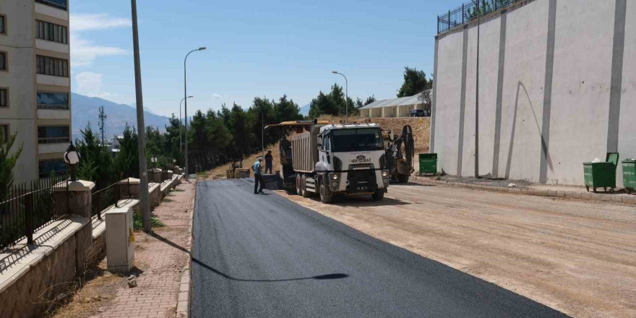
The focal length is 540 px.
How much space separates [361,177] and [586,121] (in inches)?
467

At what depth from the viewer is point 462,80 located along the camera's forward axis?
3662cm

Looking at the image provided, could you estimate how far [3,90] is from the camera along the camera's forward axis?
38406 mm

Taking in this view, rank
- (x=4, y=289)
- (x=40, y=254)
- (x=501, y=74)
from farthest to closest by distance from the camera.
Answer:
(x=501, y=74)
(x=40, y=254)
(x=4, y=289)

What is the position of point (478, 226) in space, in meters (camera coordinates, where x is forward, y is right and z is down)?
(13.46, 4.02, 1.70)

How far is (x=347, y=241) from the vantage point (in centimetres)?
1163

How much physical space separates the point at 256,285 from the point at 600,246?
6.90 meters

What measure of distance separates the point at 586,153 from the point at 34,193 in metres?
23.5

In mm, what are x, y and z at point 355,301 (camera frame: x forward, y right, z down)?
(7090, 493, 1880)

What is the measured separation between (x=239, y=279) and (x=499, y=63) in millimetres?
27314

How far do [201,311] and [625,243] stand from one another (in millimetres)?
8659

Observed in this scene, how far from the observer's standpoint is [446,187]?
96.1ft

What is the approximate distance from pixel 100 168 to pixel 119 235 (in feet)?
45.0

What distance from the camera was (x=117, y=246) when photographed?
28.6 ft

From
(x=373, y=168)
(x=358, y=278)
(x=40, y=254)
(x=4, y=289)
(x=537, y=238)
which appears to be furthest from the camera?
(x=373, y=168)

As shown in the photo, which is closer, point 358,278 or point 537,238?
point 358,278

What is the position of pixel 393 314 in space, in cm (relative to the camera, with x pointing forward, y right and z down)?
(650, 92, 188)

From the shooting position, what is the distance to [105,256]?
32.7 feet

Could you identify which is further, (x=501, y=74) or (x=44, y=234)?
(x=501, y=74)

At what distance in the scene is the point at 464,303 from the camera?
6.89 metres

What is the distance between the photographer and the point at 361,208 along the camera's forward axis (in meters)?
18.6

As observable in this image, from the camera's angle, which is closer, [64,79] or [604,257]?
[604,257]

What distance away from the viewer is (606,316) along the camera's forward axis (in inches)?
246
